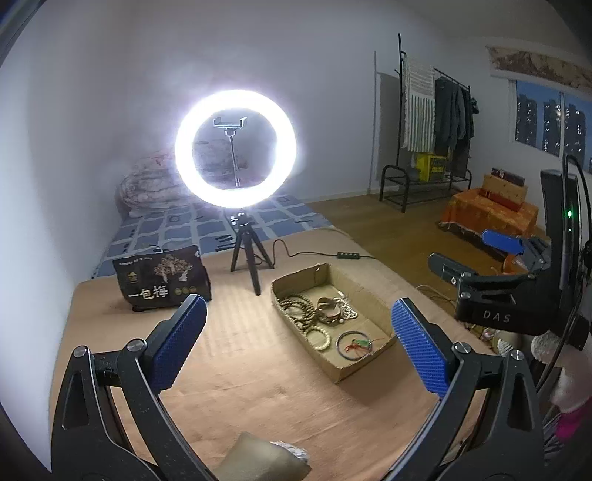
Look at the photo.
**Question:** How far does pixel (313,81) lie from the point of view of this shot? Reply in plain English.
**Answer:** Close to 1.58 m.

**Question:** How far does pixel (181,335) lie from the point of view of this shot? Reply in plain English.
**Answer:** Close to 0.08 m.

**Question:** How far does pixel (297,130) lie from the point of view of this shot? Reply in plain English.
**Answer:** Close to 1.73 m.

**Question:** How far does pixel (326,107) lie from the point of view of this shot? Reply in plain English.
**Answer:** Close to 1.74 m.

**Question:** How far does pixel (439,298) lie from the point of view of this shot? Reply in plain English.
**Answer:** Close to 0.91 m.

**Question:** How far does pixel (402,361) lie from the point of view of this shot? Reply in plain English.
**Answer:** Close to 0.35 m.

**Question:** I want to know how far pixel (453,73) is from the camera. Reply in plain English.
**Answer:** About 1.93 m.

